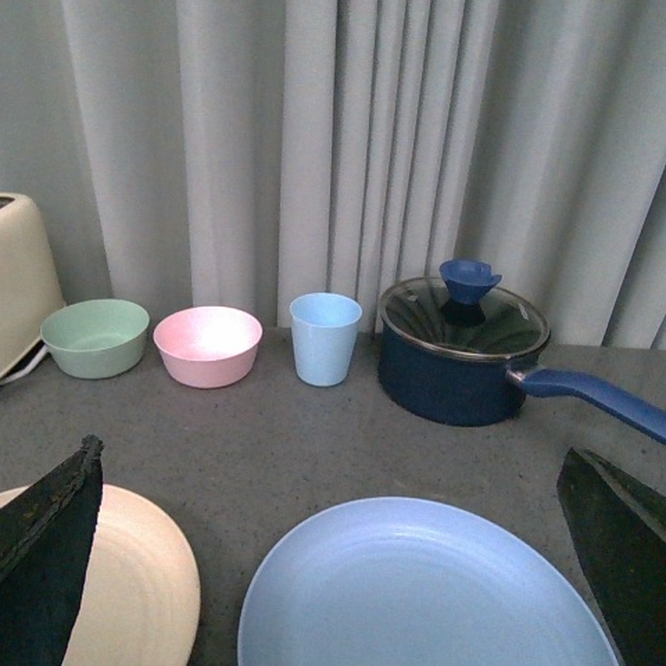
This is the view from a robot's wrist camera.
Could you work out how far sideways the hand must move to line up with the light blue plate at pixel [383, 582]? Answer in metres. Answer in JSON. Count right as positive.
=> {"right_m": 0.063}
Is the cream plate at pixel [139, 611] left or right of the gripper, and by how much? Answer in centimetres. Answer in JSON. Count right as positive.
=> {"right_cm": -10.0}
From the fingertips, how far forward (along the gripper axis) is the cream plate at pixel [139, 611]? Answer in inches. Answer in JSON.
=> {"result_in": 5.7}
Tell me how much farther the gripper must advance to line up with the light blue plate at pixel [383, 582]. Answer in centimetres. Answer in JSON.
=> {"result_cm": 17.3}
